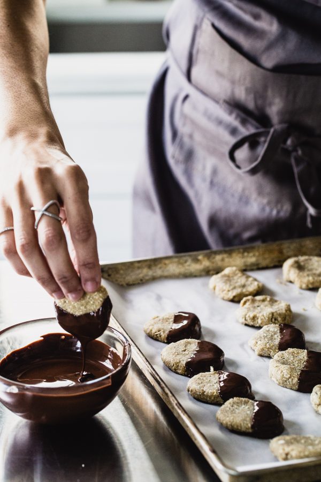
Checking: how far is the cookie at (219, 387) from my camera right now? Roughly is fine.
0.71 meters
What depth would a depth sensor at the camera report for the silver ring at (46, 212)? Roughly is fine.
0.66 meters
